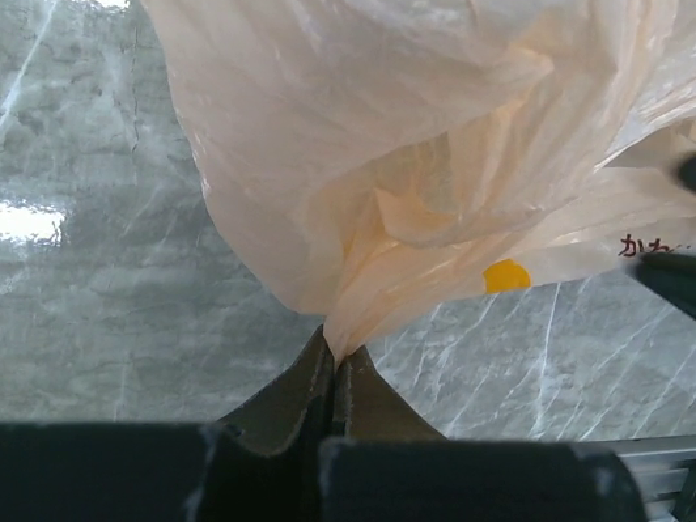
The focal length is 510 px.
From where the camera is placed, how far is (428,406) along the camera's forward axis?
27.8 cm

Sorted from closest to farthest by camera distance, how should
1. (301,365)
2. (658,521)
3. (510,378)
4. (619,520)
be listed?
(619,520)
(301,365)
(510,378)
(658,521)

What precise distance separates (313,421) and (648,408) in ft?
1.17

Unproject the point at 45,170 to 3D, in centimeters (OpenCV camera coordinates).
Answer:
(-10.8, -3.2, 18.5)

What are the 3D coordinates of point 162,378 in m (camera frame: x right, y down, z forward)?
(-0.080, 0.051, 0.221)

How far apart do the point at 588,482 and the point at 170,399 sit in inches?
8.69

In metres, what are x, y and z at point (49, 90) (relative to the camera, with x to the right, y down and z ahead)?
(-0.102, -0.058, 0.179)

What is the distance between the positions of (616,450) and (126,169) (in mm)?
354

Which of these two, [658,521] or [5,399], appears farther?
[658,521]

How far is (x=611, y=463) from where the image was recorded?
32 mm

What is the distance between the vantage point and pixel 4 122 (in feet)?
0.58

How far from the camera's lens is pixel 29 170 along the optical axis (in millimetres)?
183

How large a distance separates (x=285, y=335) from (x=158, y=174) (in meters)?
0.09

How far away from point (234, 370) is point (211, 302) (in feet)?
0.12

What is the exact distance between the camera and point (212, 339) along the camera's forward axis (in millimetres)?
224

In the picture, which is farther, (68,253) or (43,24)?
(68,253)

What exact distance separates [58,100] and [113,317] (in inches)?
3.27

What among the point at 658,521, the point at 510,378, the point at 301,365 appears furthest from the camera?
the point at 658,521

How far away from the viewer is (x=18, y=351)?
0.651 feet

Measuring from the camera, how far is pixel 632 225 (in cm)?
18.9

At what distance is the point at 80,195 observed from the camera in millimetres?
191

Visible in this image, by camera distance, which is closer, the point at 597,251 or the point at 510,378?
the point at 597,251

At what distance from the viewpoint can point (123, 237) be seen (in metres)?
0.20
